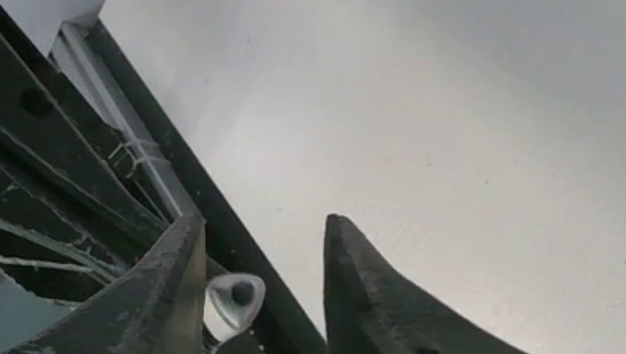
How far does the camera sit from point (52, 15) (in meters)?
0.73

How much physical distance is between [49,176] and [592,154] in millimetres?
234

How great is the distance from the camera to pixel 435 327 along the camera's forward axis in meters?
0.09

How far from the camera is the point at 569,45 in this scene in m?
0.33

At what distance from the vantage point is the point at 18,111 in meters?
0.18

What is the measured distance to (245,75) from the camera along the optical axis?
505 millimetres

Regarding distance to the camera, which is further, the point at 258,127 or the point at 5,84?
the point at 258,127

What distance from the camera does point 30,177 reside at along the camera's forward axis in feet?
0.61

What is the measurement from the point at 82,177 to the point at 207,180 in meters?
0.33

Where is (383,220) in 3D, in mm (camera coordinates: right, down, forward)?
(39, 24, 390)

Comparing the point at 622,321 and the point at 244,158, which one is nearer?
the point at 622,321

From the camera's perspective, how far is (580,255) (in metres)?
0.31

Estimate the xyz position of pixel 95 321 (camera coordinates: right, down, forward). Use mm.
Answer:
(-28, 19, 87)

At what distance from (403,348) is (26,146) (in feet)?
0.46

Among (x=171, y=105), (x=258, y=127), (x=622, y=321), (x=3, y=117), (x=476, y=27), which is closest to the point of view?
(x=3, y=117)

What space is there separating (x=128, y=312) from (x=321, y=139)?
0.35m

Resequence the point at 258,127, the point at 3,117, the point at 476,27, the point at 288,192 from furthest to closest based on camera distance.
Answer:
the point at 258,127 > the point at 288,192 > the point at 476,27 > the point at 3,117

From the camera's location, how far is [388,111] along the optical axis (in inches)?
15.74

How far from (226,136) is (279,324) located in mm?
149

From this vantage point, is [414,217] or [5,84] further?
[414,217]

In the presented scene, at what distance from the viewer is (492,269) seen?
33.7 centimetres

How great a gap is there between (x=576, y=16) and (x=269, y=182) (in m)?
0.22

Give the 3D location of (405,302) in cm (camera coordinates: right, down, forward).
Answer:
(1.3, 1.7, 9.7)
